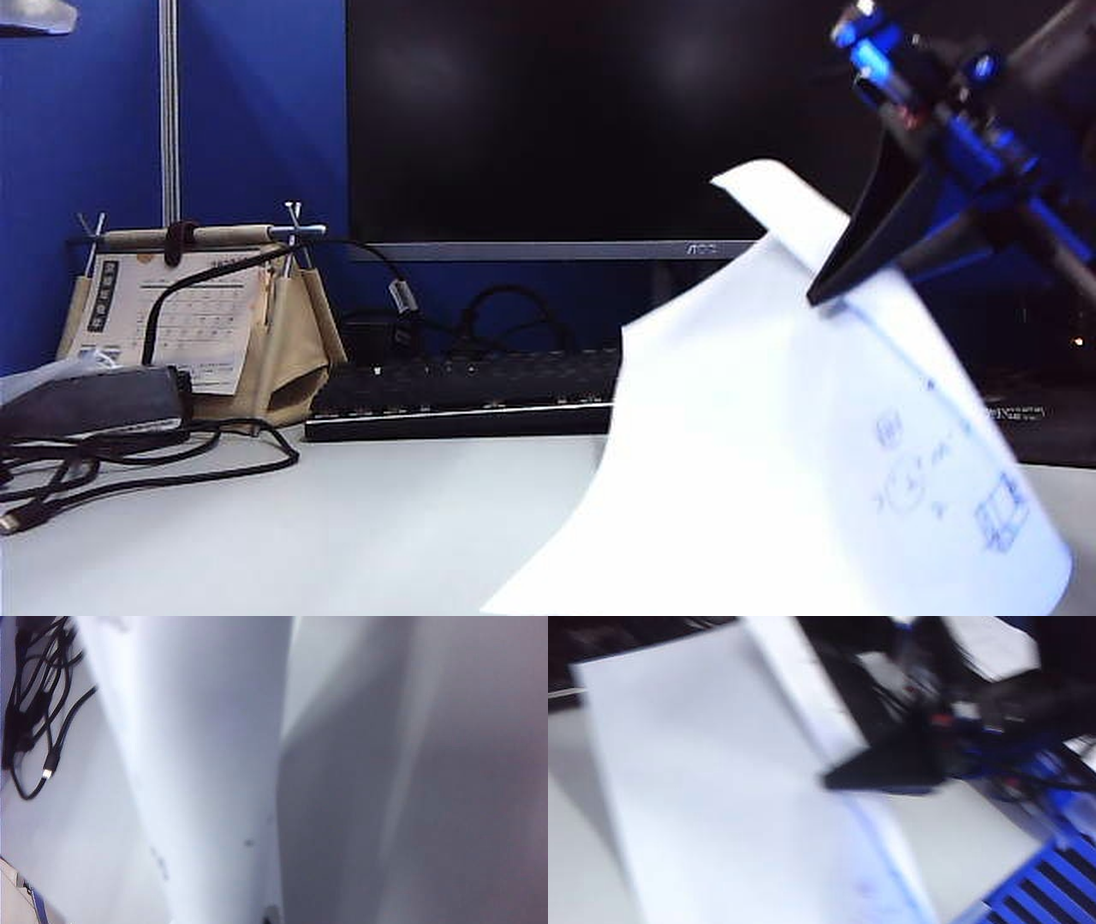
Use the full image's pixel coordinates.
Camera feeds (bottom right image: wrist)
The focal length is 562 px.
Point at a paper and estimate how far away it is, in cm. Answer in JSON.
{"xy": [742, 871], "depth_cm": 37.7}
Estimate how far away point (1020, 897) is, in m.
1.040
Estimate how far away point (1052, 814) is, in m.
0.708
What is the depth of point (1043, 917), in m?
1.025
